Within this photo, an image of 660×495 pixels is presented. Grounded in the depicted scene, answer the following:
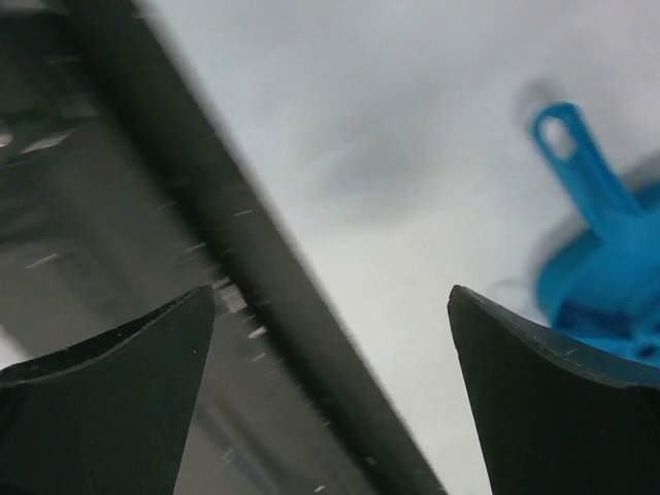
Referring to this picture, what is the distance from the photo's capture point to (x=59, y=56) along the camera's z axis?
170 mm

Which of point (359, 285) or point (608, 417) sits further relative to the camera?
point (359, 285)

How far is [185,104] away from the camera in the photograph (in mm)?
187

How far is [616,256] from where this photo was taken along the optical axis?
0.718 ft

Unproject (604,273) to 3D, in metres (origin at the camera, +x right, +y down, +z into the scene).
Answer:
(0.156, 0.018, 0.223)

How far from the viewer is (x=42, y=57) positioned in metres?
0.17

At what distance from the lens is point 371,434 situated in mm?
260

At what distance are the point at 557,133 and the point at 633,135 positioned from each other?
0.135ft

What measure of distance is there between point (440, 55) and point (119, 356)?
6.93 inches

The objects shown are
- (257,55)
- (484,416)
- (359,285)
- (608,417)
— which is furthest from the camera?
(359,285)

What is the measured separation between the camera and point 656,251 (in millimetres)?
220

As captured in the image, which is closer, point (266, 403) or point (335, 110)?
point (335, 110)

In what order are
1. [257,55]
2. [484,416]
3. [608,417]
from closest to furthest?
[608,417] < [484,416] < [257,55]

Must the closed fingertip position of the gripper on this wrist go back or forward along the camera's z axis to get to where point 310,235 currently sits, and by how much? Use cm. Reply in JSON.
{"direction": "forward", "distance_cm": 6.0}

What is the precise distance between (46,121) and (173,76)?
57mm

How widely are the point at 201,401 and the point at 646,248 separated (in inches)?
10.55

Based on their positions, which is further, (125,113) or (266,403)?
(266,403)

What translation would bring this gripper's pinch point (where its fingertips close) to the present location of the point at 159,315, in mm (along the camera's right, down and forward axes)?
(-46, 3, -39)

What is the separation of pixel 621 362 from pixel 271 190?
0.521ft

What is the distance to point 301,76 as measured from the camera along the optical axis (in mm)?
183

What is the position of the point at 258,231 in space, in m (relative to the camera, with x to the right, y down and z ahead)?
(-0.037, -0.006, 0.208)

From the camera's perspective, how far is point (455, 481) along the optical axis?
0.925ft

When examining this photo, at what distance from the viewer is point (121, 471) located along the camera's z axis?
8.6cm

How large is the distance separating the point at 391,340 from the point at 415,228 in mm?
70

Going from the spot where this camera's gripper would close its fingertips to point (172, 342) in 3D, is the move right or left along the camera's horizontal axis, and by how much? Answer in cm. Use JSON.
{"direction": "left", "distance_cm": 4.3}

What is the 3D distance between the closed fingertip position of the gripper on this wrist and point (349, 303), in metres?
0.08

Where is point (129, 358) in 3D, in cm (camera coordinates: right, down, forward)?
(-4.5, 2.6, 8.9)
